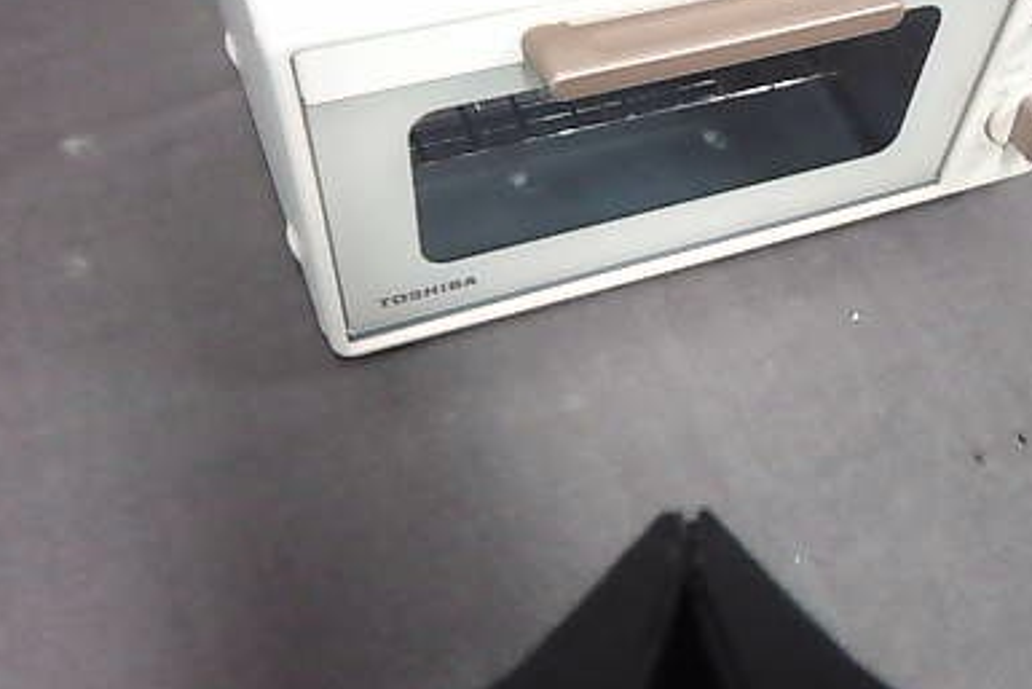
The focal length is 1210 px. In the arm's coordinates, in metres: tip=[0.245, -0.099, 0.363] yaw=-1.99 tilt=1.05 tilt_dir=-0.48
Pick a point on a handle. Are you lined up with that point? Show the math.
Handle: at (684, 38)
Where the gripper would land if it went straight down: below the image
Offset right in the image ≈ 0.014 m
Offset up in the image ≈ 0.276 m
Image right, in the arm's axes = (cos(yaw), sin(yaw)) = (cos(-1.99), sin(-1.99)) = (-0.407, -0.913)
Image up, in the arm's axes = (-sin(yaw), cos(yaw)) = (0.913, -0.407)
Move = offset right * image right + offset up * image up = 0.014 * (-0.407, -0.913) + 0.276 * (0.913, -0.407) = (0.246, -0.125) m
New position = tip + move = (0.245, -0.099) + (0.246, -0.125) = (0.491, -0.224) m
Distance to move = sqrt(0.246^2 + (-0.125)^2) = 0.276 m
Lined up (within 0.02 m)? 0.276 >= 0.02, so no
